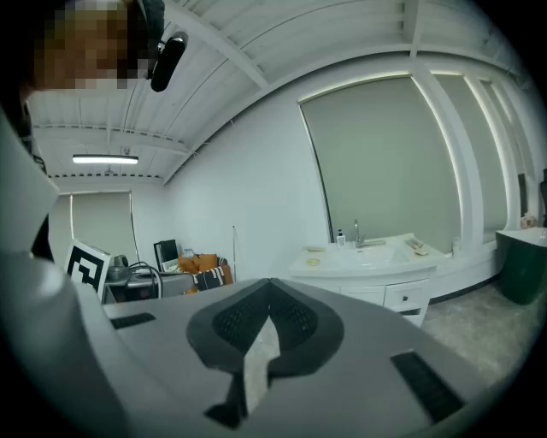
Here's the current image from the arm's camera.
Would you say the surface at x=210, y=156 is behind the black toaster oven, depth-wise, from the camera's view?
not in the image

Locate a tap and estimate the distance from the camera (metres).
x=356, y=233, 1.0 m

